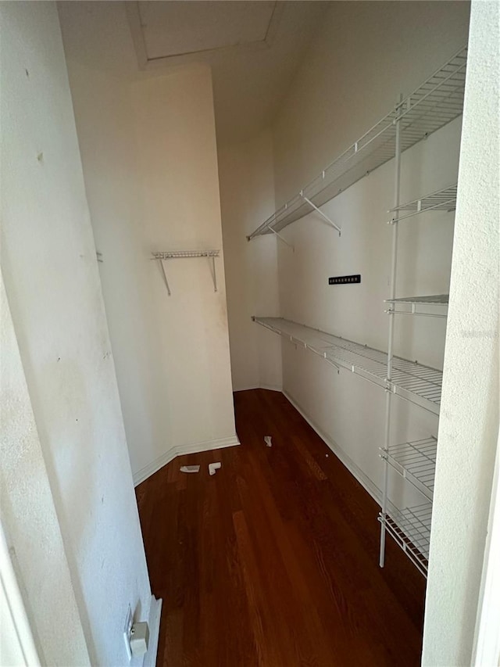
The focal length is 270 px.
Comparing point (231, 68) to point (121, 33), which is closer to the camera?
point (121, 33)

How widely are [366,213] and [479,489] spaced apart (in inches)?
58.9

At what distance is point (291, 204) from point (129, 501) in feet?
7.22

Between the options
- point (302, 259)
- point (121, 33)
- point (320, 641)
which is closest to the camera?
point (320, 641)

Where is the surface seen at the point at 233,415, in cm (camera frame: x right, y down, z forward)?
(-15, 73, 241)

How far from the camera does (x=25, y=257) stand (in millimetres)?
566

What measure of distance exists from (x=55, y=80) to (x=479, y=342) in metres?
1.26

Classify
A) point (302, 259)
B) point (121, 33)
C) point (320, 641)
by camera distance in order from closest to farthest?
point (320, 641), point (121, 33), point (302, 259)

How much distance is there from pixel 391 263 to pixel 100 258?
167 centimetres

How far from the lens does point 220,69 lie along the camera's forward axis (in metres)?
2.01

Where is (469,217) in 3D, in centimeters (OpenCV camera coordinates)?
(38, -20, 47)

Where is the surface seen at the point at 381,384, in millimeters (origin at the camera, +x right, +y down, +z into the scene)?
(714, 275, 1479)

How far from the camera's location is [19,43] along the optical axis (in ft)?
2.05

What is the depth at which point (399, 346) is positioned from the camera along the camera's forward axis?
55.6 inches

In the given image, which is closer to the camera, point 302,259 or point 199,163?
point 199,163

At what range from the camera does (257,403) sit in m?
3.24

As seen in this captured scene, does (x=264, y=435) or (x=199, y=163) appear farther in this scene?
(x=264, y=435)

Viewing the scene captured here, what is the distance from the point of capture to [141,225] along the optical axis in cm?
197

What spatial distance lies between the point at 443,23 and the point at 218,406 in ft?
8.10

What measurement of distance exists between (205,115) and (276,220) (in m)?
1.06

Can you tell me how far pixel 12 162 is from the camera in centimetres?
56

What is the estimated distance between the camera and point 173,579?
135cm

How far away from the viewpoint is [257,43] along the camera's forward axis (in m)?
1.82
